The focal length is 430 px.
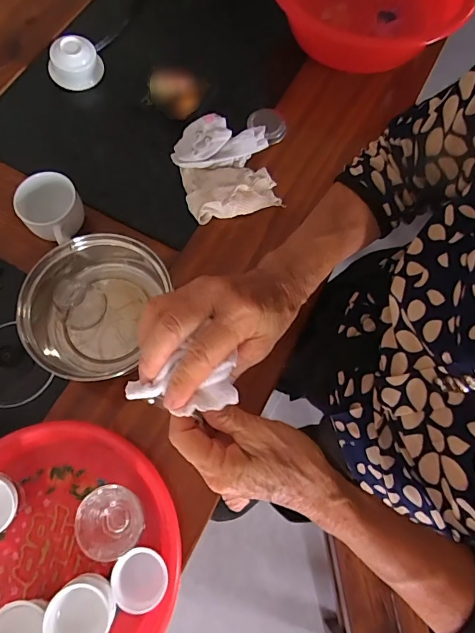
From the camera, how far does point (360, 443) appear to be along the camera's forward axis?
16.26 inches

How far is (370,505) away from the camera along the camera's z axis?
29.6cm

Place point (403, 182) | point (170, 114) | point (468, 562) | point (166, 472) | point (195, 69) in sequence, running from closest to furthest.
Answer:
point (468, 562), point (403, 182), point (166, 472), point (170, 114), point (195, 69)

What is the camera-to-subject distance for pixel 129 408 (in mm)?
508

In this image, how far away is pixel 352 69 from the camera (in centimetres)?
64.7

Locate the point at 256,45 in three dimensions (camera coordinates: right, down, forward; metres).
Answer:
(0.033, -0.486, 0.735)

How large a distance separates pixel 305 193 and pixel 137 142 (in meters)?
0.26

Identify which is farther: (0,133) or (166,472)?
(0,133)

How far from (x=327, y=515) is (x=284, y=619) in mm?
967

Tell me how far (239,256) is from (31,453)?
342mm

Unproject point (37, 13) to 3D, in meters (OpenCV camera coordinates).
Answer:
(-0.341, -0.517, 0.682)

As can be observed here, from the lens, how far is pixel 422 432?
327 mm

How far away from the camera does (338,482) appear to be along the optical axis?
29.0cm

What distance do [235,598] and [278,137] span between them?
101.7 centimetres

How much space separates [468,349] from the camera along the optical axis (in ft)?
0.85

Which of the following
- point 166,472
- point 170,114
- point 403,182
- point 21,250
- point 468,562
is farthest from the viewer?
point 170,114

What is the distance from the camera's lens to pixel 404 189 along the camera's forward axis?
0.36 m

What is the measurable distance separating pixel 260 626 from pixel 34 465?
0.84 metres

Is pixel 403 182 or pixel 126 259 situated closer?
pixel 403 182

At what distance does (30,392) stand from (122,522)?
0.615ft

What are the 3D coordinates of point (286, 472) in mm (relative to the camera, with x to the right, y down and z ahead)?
(30, 98, 279)

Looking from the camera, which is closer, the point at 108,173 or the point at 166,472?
the point at 166,472

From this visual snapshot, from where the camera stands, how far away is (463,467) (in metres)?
0.29
